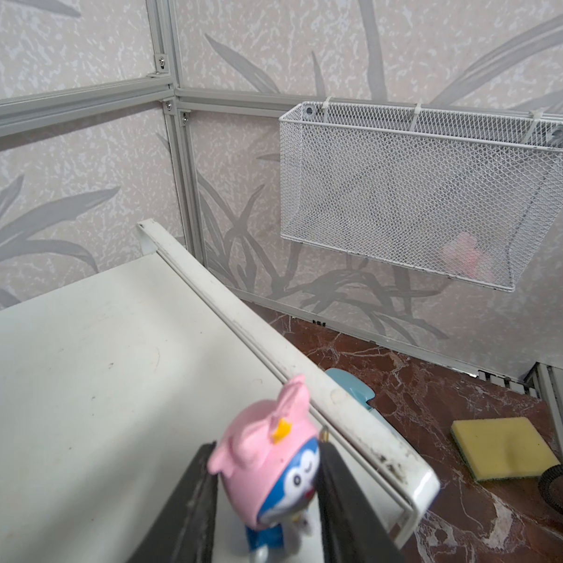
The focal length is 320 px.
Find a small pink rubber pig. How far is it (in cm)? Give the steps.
Position in the image: (264, 458)
Opposite edges: (224, 486), (318, 457)
Size in the image = sqrt((318 - 224)**2 + (486 - 457)**2) = 98 px
Actual size ~ 2.5 cm
Distance from the camera = focal length * actual size / size in the image = 320 * 2.5 / 98 = 8.2 cm
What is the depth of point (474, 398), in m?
0.518
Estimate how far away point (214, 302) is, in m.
0.153
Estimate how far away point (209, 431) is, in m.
0.125
